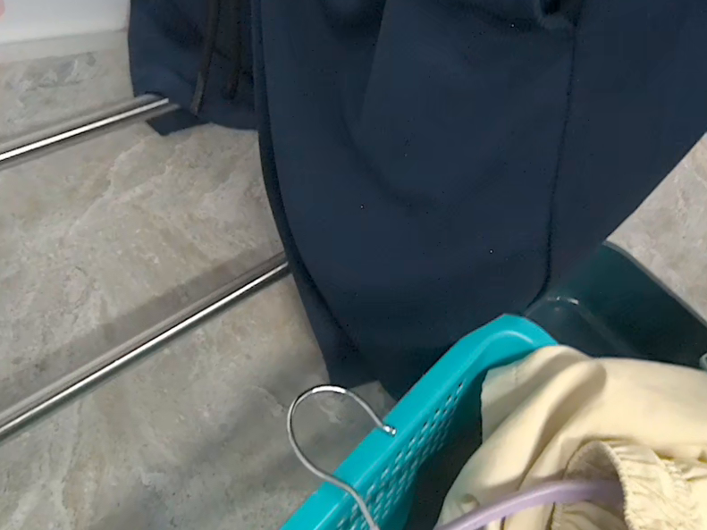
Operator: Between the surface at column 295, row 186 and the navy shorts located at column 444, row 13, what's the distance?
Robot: 0.158 meters
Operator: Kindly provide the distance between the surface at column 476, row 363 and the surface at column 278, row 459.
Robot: 0.134 meters
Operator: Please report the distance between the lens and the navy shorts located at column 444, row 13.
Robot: 0.222 meters
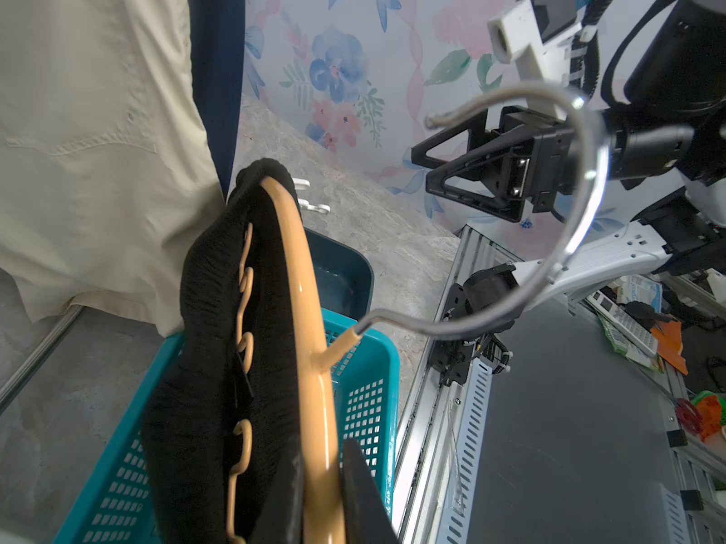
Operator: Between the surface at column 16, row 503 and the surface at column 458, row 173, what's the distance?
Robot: 0.502 meters
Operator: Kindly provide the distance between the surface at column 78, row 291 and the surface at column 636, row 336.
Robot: 1.106 meters
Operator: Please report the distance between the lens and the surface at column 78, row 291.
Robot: 0.328 meters
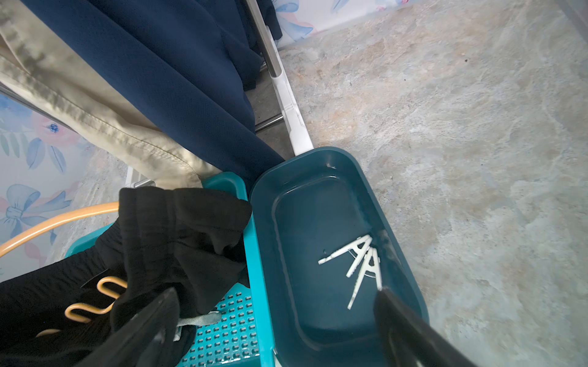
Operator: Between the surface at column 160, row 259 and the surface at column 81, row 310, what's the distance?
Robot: 0.123 meters
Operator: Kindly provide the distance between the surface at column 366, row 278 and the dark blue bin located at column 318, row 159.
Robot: 0.168 meters
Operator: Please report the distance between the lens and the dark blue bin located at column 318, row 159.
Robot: 0.314 meters
